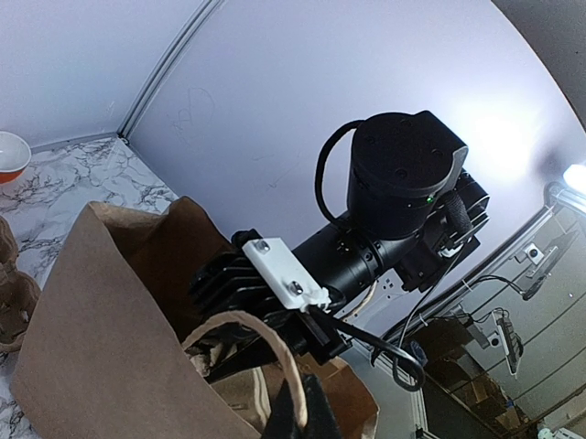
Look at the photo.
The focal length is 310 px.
1. Which is at less depth: the point at [419, 49] or the point at [298, 233]?
A: the point at [419, 49]
B: the point at [298, 233]
A
2. What's the depth of the point at [441, 58] in this frame?
A: 115.4 cm
B: 61.2 cm
B
3. How far are the point at [515, 42] and the point at [189, 248] from each other?
A: 50.4 cm
B: 84.9 cm
C: 142.9 cm
D: 30.0 cm
B
4. How far does the point at [189, 248] lie from the point of view of this shot?
A: 22.5 cm
B: 3.9 cm
C: 7.0 cm
D: 12.6 cm
A
5. What's the distance to the point at [515, 42] from the camera position?
A: 54.9 cm
B: 98.0 cm
C: 174.8 cm
D: 311.9 cm
A
6. camera to the point at [493, 61] distance pls
A: 109.3 cm
B: 58.3 cm
C: 383.9 cm
D: 204.9 cm
B
